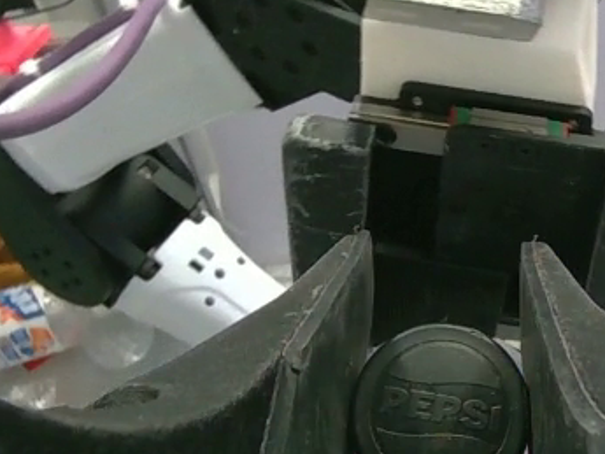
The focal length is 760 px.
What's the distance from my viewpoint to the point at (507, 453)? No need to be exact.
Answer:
111 mm
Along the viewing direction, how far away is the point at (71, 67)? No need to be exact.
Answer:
391 mm
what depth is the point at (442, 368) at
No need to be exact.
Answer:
119 mm
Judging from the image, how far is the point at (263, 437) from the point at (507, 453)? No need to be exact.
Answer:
45 mm
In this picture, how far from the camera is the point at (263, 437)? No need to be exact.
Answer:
83 mm
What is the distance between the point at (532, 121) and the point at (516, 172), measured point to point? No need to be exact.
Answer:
14 mm
